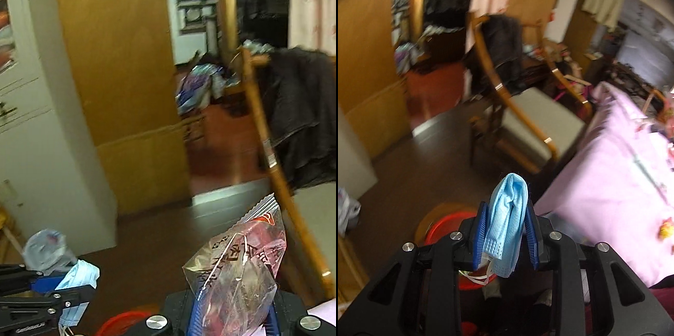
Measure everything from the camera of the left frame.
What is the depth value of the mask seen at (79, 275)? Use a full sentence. The distance between the lens and the mask seen at (79, 275) is 276mm.
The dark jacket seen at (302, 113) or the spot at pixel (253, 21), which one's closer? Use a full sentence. From the camera's viewpoint, the closer of the spot at pixel (253, 21) and the dark jacket seen at (302, 113) is the dark jacket seen at (302, 113).
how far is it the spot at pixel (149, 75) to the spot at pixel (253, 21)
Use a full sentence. Measured in 3D, the distance from the spot at pixel (149, 75) to the spot at pixel (253, 21) is 2656mm.
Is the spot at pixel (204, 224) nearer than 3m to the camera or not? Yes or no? Yes.
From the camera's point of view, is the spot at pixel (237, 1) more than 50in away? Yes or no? Yes.
